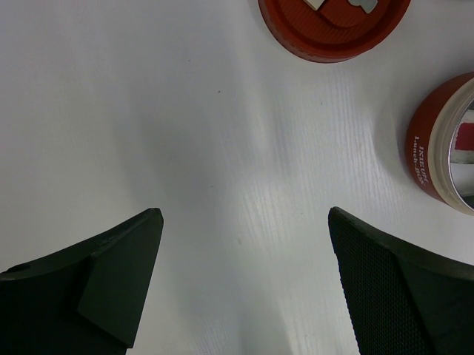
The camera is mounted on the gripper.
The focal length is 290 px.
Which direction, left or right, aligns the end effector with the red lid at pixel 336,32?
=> right
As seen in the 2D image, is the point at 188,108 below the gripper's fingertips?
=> no
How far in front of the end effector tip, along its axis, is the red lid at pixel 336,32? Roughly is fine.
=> 0.14 metres
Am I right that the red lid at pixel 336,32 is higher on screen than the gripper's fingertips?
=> yes
